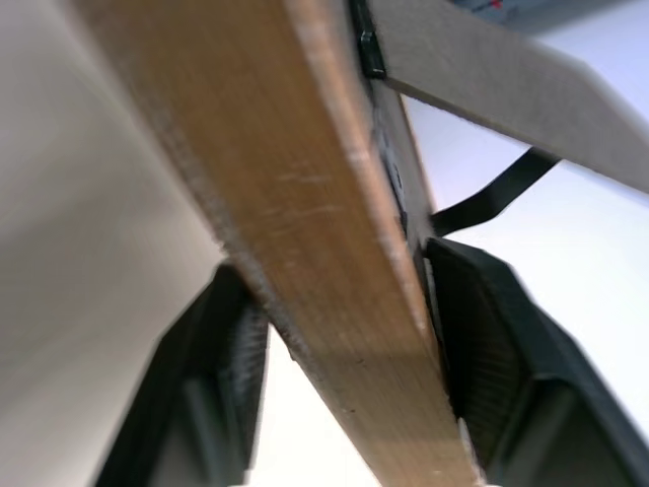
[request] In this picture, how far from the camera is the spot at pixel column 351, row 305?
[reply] about 0.065 meters
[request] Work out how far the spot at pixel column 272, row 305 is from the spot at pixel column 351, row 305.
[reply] about 0.014 meters
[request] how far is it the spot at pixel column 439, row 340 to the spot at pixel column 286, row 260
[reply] about 0.035 meters
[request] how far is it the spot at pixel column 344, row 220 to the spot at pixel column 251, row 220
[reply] about 0.014 meters
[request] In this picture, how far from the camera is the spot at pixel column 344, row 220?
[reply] about 0.059 meters
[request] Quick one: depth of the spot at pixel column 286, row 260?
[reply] about 0.063 meters
